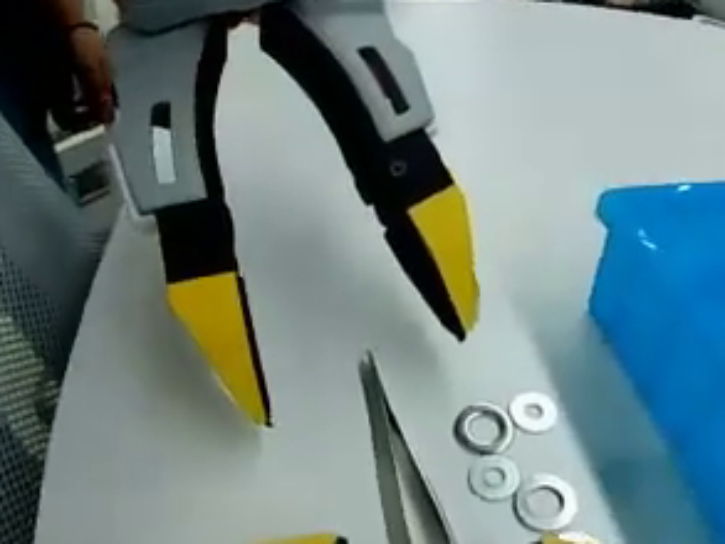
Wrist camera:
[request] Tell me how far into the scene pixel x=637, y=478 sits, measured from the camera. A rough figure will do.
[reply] Approximately 14 cm
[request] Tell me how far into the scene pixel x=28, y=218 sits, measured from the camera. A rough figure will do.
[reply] Approximately 22 cm
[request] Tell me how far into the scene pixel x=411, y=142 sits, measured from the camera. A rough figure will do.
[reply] Approximately 16 cm
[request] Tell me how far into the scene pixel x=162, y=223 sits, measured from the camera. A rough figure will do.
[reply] Approximately 14 cm
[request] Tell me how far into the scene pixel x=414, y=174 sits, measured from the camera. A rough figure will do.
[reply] Approximately 16 cm
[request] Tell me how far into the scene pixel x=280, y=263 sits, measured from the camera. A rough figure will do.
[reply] Approximately 23 cm
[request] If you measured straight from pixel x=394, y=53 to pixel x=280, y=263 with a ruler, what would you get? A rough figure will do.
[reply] Approximately 10 cm
